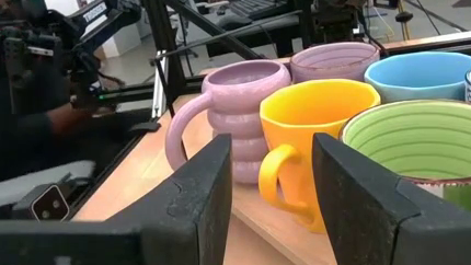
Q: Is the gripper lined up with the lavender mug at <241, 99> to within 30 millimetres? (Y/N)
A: N.
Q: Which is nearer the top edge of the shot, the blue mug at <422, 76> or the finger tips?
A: The blue mug at <422, 76>.
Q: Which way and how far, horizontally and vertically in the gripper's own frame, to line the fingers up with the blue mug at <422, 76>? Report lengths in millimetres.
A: 148 to the right / 45 down
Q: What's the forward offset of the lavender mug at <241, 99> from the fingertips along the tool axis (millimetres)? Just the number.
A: 188
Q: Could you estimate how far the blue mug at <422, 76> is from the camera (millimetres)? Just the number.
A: 311
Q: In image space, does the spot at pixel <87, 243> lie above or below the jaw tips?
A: Below.
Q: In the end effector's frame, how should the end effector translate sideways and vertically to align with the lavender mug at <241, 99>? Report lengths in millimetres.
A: 12 to the left / 63 down
